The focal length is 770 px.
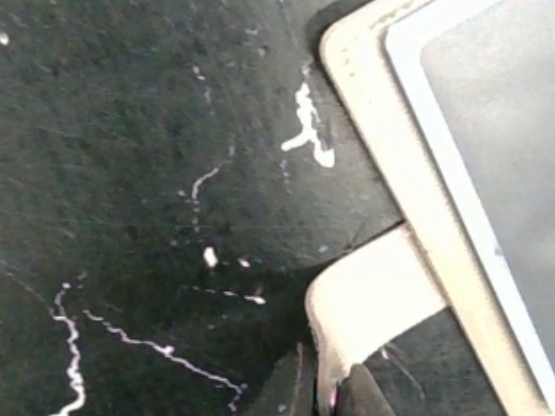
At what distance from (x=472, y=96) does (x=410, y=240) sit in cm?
3.1

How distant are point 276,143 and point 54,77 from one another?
0.132 ft

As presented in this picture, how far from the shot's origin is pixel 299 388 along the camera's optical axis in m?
0.12

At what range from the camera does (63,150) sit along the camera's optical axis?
14.3 centimetres

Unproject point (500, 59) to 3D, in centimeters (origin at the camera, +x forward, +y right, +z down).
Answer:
(13.8, 4.0, -2.6)

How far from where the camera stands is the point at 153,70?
0.14 metres

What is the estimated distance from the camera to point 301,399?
0.12 metres

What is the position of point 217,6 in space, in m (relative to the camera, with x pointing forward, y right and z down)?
(0.137, -0.010, -0.034)

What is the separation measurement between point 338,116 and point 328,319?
0.138 ft

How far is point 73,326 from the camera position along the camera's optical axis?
155mm

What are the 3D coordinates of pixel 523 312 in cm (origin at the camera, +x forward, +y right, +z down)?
(15.6, 5.2, 2.2)

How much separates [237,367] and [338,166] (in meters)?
0.05

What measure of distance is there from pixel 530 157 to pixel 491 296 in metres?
0.03

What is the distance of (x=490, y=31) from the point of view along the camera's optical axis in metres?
0.14

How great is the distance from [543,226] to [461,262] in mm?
17

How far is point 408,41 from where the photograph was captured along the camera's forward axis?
13.8 centimetres

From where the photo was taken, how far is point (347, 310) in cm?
15.7

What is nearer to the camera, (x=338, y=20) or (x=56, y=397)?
(x=338, y=20)

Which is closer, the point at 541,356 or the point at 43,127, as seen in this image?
the point at 43,127

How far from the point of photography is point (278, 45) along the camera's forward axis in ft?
0.46
